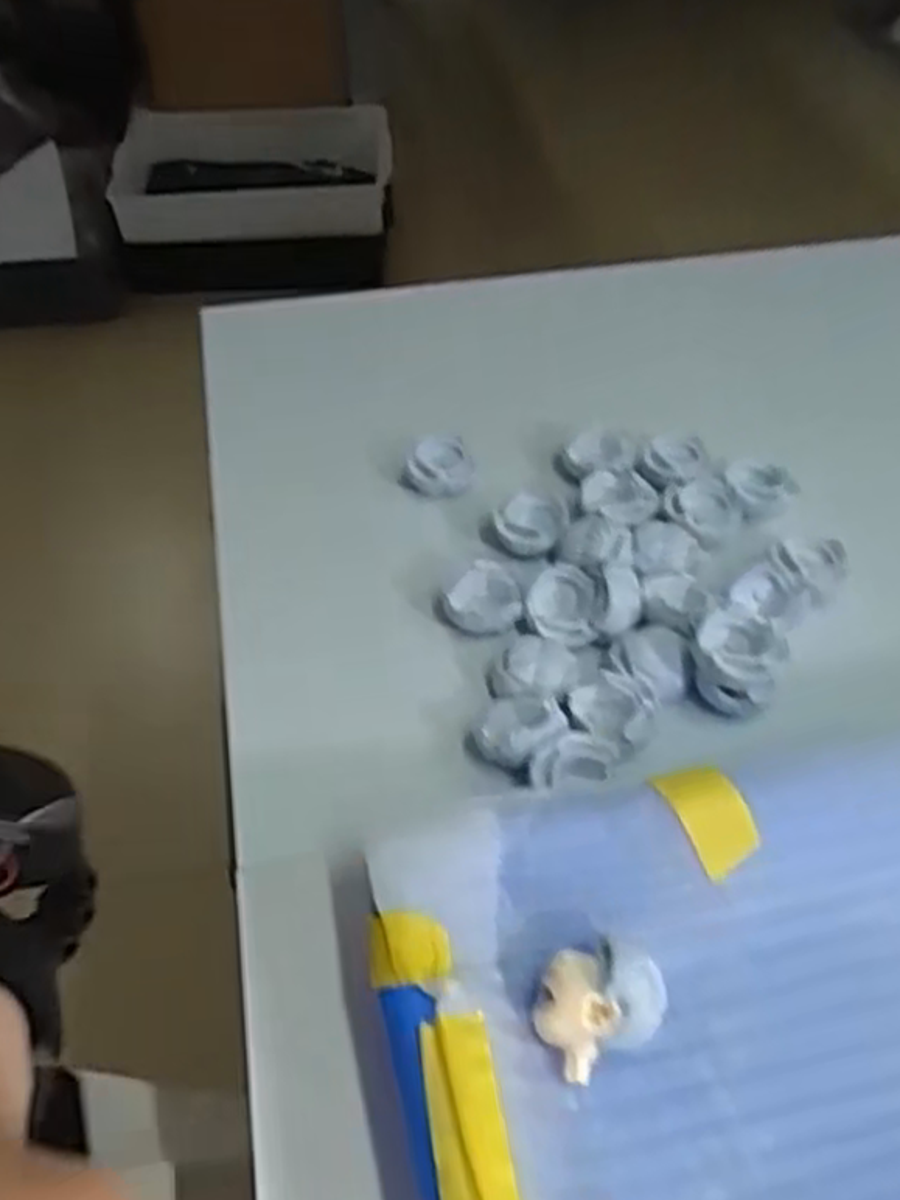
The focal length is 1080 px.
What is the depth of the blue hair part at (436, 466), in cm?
37.1
